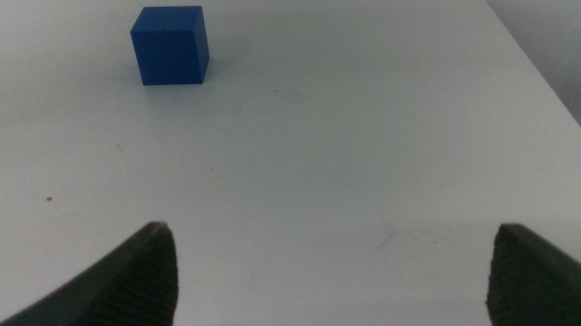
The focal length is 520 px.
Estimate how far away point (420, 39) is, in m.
0.529
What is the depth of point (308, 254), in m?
0.305
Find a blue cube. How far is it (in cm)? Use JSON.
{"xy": [167, 31], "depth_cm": 42.6}
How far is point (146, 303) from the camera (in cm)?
9.8
